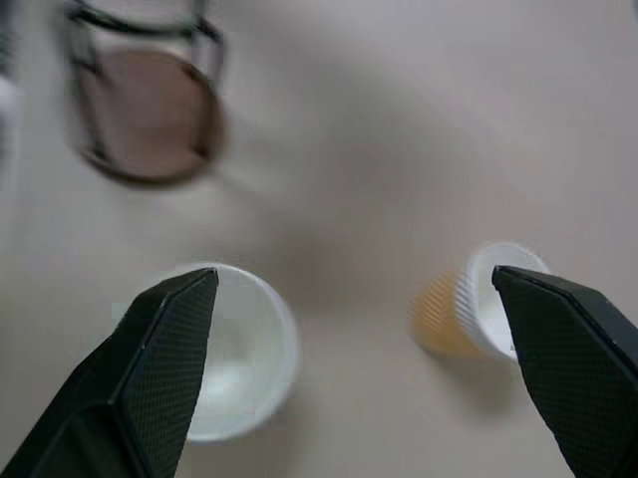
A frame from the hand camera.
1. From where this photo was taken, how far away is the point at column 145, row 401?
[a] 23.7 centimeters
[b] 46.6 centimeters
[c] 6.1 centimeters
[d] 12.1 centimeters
[c] 6.1 centimeters
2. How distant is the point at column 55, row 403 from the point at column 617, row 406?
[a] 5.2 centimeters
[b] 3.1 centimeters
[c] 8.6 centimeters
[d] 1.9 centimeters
[c] 8.6 centimeters
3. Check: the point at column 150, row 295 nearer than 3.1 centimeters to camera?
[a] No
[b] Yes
[a] No
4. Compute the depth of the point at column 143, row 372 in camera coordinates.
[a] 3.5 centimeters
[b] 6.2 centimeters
[b] 6.2 centimeters
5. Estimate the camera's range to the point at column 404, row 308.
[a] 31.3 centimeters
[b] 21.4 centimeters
[a] 31.3 centimeters
